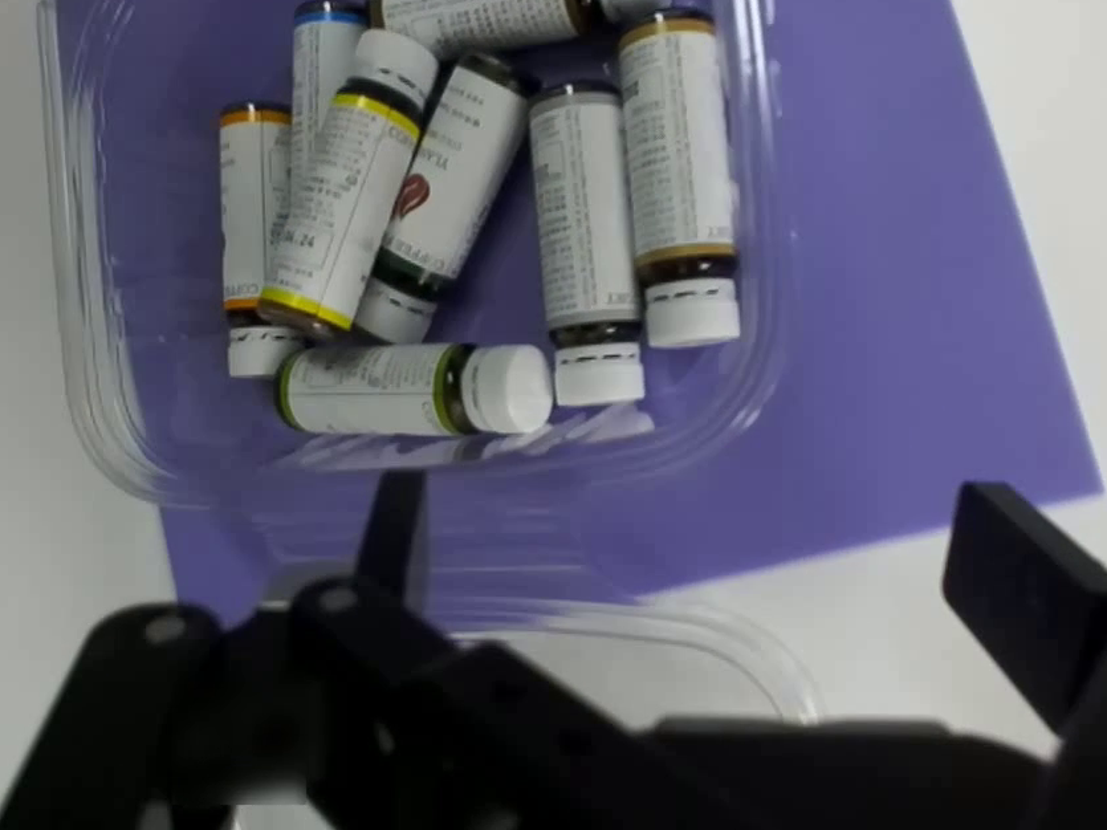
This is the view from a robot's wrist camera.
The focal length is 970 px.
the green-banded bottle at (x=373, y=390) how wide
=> about 2.4 centimetres
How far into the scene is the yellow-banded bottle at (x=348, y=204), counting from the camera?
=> about 24.3 centimetres
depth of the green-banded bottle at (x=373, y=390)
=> about 25.2 centimetres
